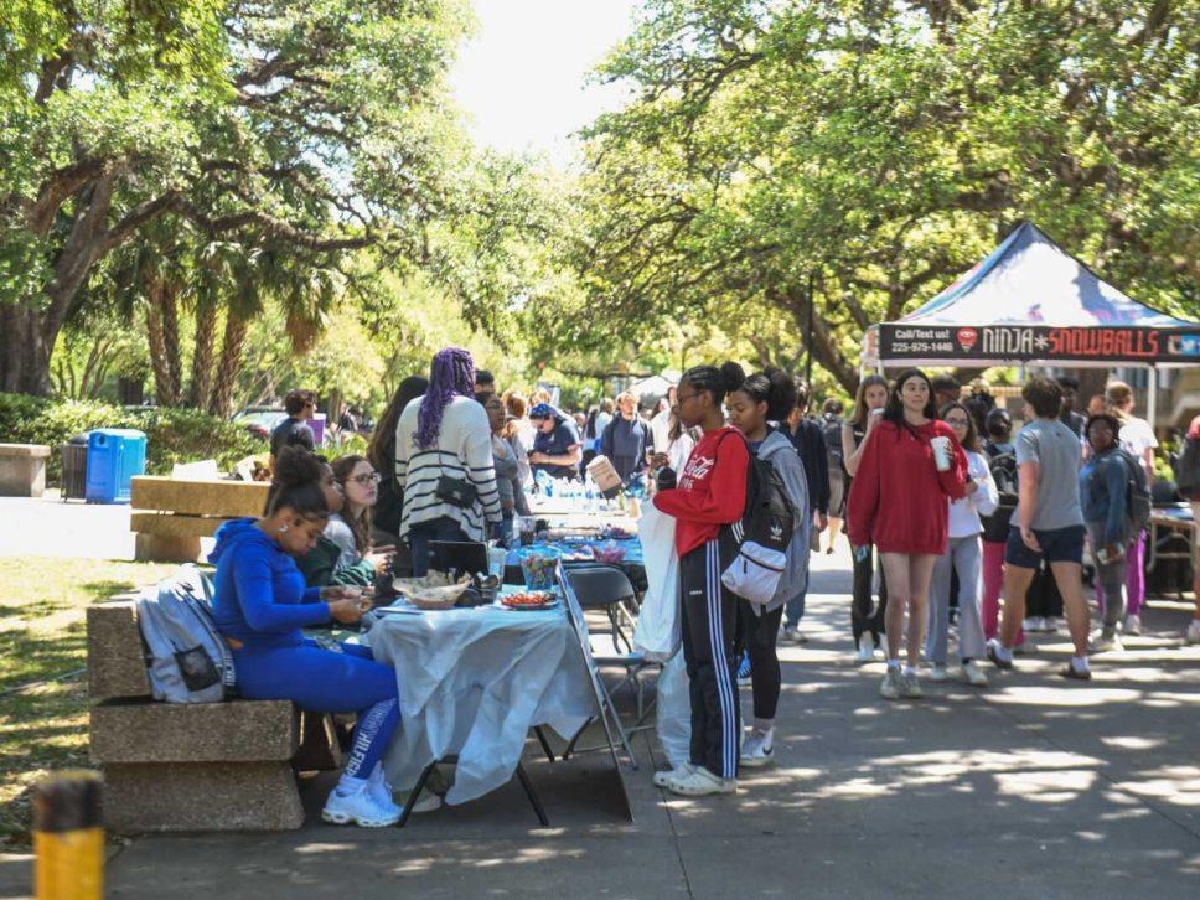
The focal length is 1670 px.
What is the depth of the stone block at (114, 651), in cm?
655.1
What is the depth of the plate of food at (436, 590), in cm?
714.6
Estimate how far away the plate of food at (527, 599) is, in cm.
733.6
